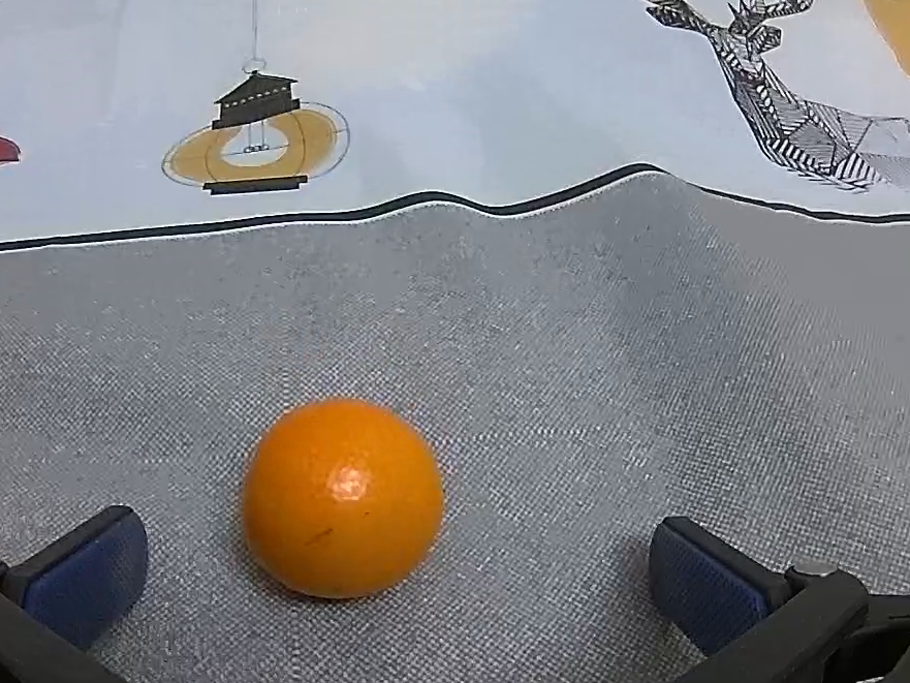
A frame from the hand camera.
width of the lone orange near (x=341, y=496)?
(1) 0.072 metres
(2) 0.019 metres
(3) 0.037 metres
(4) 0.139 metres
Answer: 3
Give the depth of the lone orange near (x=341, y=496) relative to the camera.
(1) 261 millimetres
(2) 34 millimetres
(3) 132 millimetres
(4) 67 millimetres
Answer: 3
